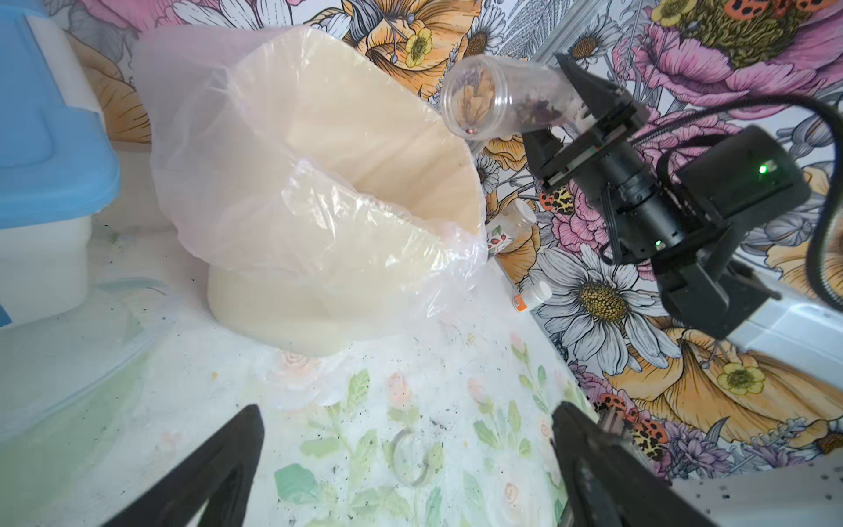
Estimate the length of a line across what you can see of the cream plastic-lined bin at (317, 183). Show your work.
True span ≈ 28.4 cm
Edge pixels: (160, 206), (467, 150)
Apparent span = √((467 - 160)² + (206 - 150)²) = 312 px
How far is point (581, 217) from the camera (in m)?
0.72
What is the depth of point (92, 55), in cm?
32.9
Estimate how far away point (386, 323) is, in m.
0.23
